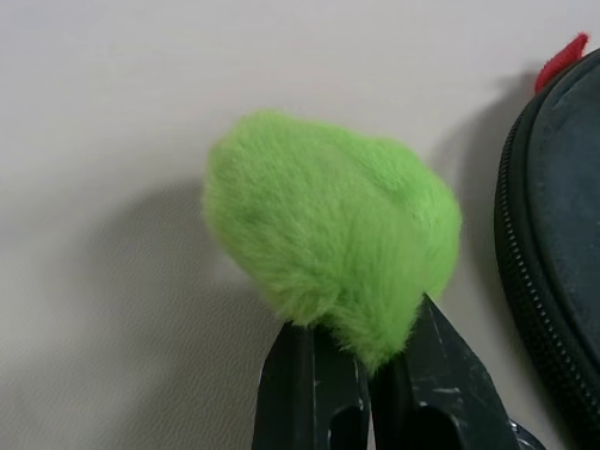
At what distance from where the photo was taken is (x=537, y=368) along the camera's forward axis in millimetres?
115

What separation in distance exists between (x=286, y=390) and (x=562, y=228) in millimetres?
93

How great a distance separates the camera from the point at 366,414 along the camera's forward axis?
0.198ft

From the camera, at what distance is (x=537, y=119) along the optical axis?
137 millimetres

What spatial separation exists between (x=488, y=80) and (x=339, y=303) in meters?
0.14

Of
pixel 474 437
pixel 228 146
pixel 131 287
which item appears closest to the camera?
pixel 474 437

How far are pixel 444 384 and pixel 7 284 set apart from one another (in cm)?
10.5

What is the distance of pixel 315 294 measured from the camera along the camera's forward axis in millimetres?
65

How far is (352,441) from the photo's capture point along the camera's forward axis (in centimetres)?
6.0

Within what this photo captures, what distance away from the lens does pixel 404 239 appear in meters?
0.07

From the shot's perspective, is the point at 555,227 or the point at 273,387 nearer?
the point at 273,387

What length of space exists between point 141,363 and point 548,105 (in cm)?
13.5

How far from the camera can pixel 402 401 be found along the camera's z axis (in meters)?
0.06

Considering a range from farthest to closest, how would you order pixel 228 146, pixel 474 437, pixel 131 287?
1. pixel 131 287
2. pixel 228 146
3. pixel 474 437

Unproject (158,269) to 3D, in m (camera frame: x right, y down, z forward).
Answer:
(-0.036, 0.011, 0.119)

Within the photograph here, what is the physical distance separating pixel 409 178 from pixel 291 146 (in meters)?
0.03

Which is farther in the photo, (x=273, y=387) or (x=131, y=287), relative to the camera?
(x=131, y=287)

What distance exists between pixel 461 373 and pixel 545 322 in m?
0.06

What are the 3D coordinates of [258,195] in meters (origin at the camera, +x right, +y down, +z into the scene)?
(-0.006, -0.005, 0.073)

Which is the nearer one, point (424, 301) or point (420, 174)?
point (424, 301)

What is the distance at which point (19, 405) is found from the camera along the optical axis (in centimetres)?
10.1

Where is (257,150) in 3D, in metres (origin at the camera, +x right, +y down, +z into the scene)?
(-0.007, -0.012, 0.080)

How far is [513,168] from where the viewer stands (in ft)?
0.42
